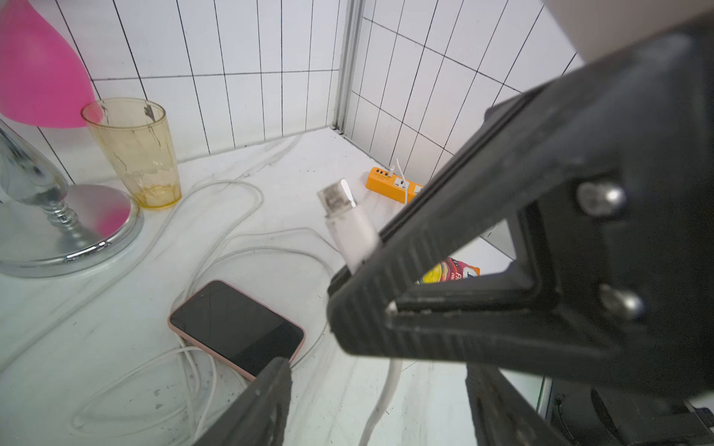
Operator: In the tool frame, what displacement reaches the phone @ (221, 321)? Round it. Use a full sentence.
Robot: The hand-frame displacement from the fingertips to the phone @ (221, 321) is 17 cm left, 14 cm down and 15 cm forward.
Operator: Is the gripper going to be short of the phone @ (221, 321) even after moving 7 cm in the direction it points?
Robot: Yes
